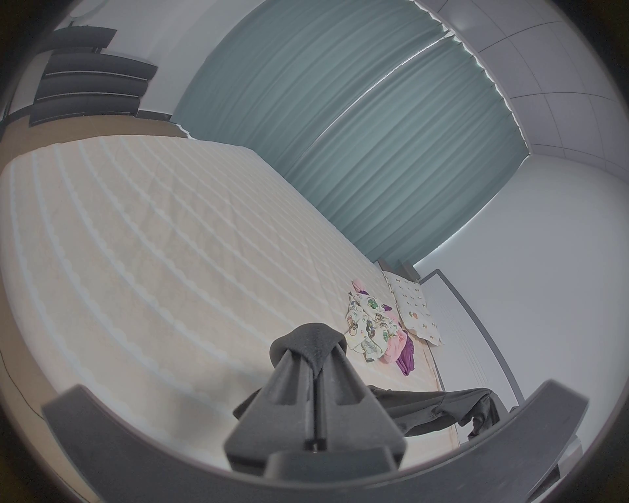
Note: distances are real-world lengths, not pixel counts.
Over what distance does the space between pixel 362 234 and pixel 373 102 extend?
1.29 metres

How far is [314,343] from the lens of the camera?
0.275 ft

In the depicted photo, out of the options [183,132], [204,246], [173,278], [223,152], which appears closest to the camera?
[173,278]

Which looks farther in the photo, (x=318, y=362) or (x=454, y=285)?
(x=454, y=285)

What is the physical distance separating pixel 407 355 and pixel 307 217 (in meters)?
0.89

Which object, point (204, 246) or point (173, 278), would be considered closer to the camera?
point (173, 278)

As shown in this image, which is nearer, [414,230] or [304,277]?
[304,277]

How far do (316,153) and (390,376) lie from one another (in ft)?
5.51

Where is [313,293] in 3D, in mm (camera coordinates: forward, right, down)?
(545, 0, 137)

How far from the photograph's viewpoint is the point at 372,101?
1152mm

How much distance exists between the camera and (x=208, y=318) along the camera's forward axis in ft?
0.85

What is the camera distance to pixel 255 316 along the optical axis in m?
0.34

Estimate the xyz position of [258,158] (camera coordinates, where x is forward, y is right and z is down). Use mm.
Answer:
(1150, -415, -699)

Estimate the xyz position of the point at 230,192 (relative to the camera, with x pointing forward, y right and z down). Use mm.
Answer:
(570, -307, -219)

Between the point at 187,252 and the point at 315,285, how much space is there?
0.40 meters

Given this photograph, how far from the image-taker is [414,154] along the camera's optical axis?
1318 mm

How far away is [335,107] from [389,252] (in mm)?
1566

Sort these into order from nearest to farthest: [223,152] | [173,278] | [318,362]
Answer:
[318,362]
[173,278]
[223,152]

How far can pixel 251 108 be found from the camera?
1.28 meters

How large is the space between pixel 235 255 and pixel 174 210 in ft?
0.62

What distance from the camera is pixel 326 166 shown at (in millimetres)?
1487

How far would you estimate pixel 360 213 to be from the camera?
5.444ft

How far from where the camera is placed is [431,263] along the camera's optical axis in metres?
1.63
